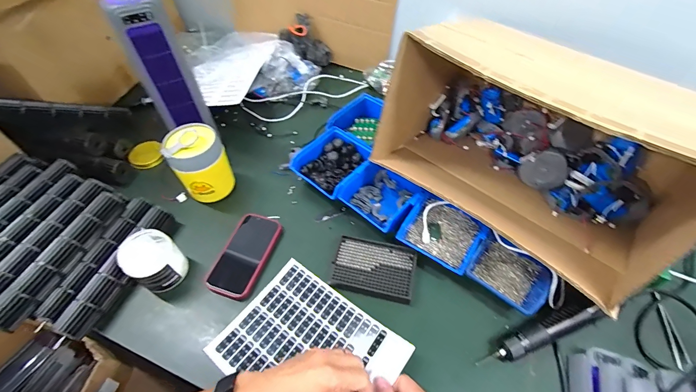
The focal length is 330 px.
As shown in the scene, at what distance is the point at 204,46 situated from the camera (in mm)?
932

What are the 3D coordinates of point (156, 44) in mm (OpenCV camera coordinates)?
(-313, -248, 544)

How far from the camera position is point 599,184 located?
1.795ft

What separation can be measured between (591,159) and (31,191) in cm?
98.1

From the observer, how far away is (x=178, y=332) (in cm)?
51.8

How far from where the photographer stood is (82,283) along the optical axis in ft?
1.727

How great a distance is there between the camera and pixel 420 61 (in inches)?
19.88

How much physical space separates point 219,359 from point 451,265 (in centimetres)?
38.0

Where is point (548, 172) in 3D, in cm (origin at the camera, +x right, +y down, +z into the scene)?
(36.5, -4.3, 60.4)

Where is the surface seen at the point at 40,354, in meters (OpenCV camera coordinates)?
(-0.965, 0.499, 1.042)

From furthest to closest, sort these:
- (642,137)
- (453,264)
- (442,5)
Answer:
(442,5) → (453,264) → (642,137)

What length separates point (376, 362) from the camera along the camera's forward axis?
454 mm

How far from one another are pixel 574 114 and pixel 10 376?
60.42 inches

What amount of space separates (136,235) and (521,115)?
726mm

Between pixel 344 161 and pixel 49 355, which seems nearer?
pixel 344 161

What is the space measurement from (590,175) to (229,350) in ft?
2.153

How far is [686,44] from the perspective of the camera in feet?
2.063

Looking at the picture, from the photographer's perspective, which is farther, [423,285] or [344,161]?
[344,161]

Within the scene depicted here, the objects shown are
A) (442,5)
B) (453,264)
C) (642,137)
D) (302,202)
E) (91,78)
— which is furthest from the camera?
(442,5)

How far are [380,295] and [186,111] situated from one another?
505 millimetres

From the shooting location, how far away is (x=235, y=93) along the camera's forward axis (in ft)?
2.439

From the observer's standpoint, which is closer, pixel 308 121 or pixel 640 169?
pixel 640 169

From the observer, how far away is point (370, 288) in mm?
539
